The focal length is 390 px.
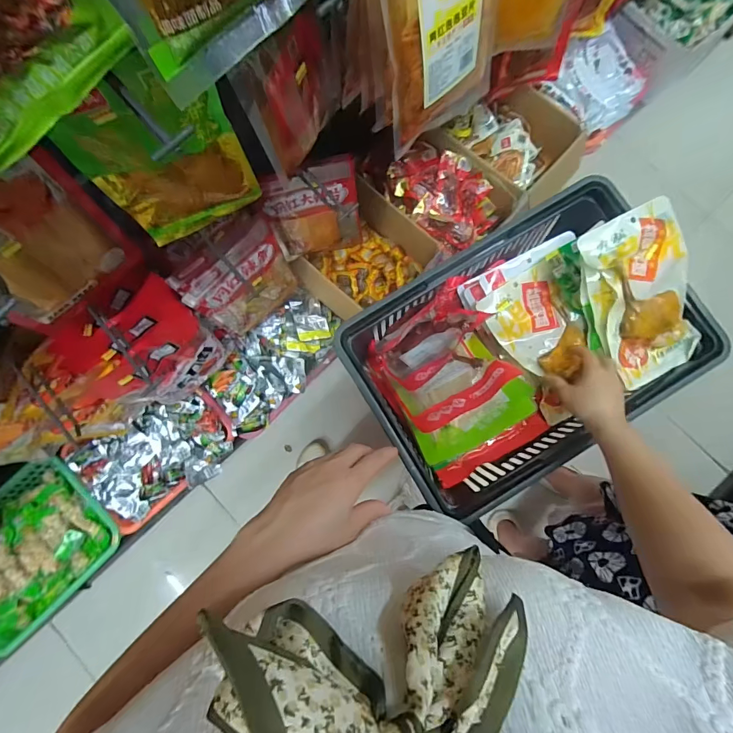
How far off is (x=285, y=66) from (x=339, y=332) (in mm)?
309

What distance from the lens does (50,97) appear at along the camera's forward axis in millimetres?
264

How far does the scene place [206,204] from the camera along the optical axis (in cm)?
54.5

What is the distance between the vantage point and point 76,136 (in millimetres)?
389

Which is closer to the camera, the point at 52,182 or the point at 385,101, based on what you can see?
the point at 52,182

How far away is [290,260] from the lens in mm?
903

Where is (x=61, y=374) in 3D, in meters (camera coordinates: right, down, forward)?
(-0.509, 0.013, 0.659)

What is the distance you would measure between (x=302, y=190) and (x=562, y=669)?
0.71 metres

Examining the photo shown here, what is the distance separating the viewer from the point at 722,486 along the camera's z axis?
1.13 m

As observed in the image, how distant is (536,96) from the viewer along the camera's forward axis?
1.01 meters

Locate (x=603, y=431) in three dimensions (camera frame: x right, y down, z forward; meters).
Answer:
(0.270, 0.074, 0.450)

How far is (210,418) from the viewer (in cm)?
96.2

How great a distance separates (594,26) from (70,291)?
1244 mm

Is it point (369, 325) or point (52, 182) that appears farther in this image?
point (369, 325)

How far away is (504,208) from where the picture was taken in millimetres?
1031

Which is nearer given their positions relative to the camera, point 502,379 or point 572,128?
point 502,379

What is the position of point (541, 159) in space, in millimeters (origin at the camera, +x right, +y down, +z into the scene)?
(494, -583, 1113)

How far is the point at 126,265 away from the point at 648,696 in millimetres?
679

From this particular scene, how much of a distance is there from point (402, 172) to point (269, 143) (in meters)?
0.59

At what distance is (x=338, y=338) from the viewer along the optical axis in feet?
1.83

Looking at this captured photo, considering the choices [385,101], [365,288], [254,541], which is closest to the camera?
[254,541]

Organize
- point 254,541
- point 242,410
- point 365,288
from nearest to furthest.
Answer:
point 254,541 < point 242,410 < point 365,288

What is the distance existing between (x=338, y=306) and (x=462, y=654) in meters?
0.85
